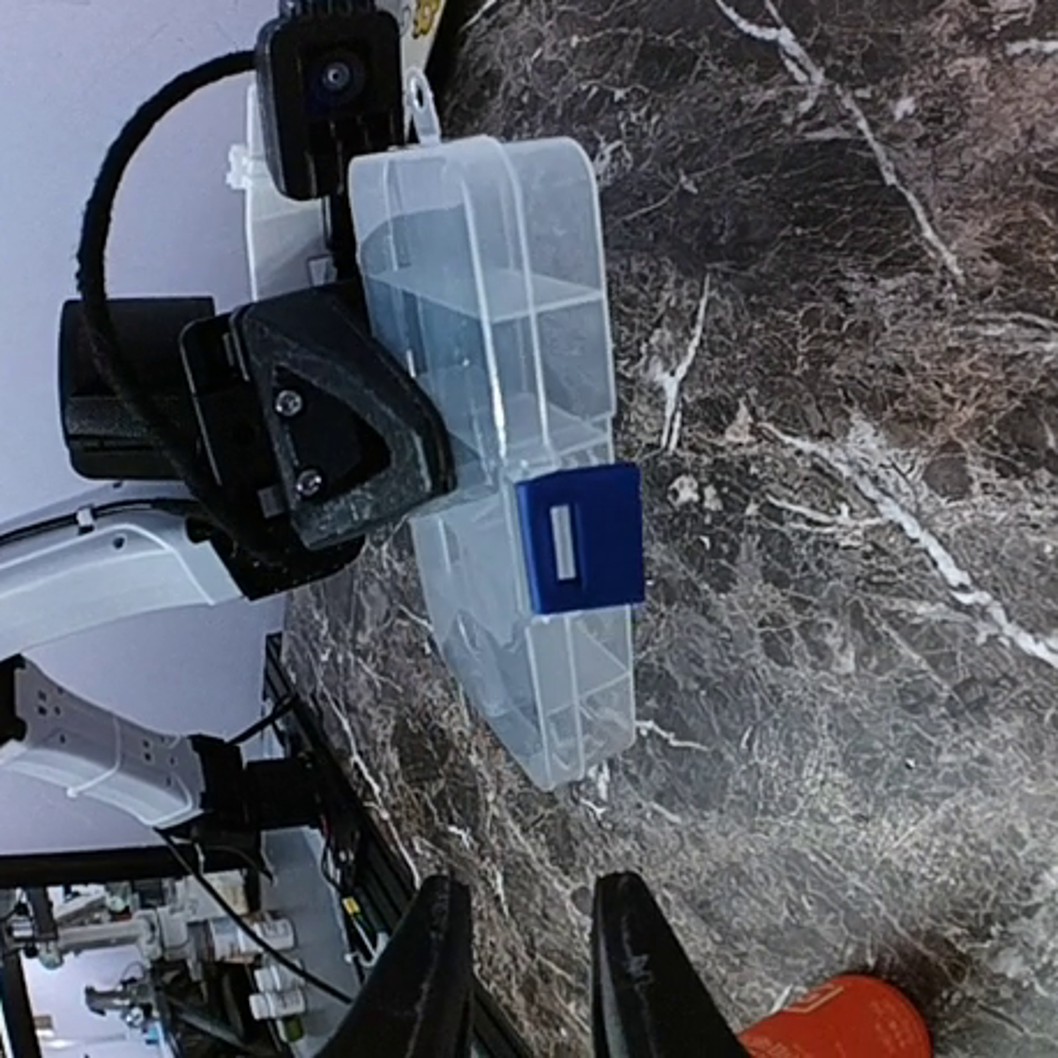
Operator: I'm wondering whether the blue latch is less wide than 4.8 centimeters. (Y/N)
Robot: Y
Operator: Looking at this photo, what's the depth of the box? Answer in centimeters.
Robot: around 11.3 centimeters
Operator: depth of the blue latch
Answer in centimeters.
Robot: around 12.6 centimeters
